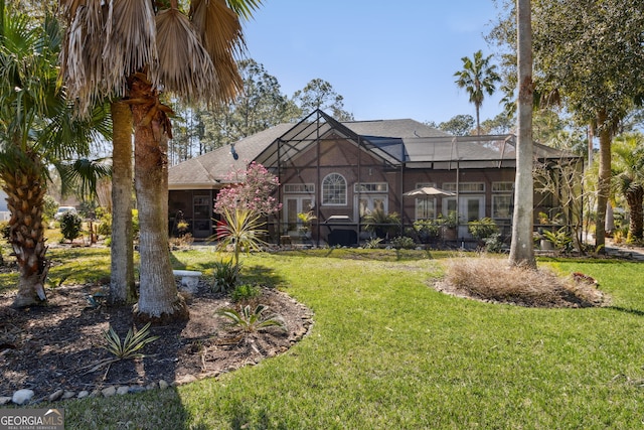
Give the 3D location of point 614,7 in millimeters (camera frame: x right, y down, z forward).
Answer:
(4788, -3395, 5844)

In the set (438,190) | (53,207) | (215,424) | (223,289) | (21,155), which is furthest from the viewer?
(53,207)

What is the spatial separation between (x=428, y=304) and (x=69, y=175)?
24.4 feet

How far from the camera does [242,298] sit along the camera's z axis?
5.95 metres

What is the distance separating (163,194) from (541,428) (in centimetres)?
512

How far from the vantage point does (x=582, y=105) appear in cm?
670

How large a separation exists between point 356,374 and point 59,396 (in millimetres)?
2800

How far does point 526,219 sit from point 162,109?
7451 mm

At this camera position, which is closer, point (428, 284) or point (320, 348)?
point (320, 348)

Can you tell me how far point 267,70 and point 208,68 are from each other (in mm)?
32535

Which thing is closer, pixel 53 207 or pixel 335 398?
pixel 335 398

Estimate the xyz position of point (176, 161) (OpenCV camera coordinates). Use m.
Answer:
(-17.30, -6.34, 42.44)

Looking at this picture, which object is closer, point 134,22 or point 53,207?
point 134,22

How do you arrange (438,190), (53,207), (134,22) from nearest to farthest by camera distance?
(134,22) < (438,190) < (53,207)

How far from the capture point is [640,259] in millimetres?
11977

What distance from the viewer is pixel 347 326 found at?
5.19 meters

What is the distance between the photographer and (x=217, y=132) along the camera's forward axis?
1361 inches

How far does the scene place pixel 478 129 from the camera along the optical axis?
27.8 meters

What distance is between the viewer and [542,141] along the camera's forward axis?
35.3m

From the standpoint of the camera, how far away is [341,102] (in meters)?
36.9

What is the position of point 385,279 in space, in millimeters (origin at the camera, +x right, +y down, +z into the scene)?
(1518, 1530, 8477)

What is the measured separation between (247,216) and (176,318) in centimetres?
263

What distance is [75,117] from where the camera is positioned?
5.04m
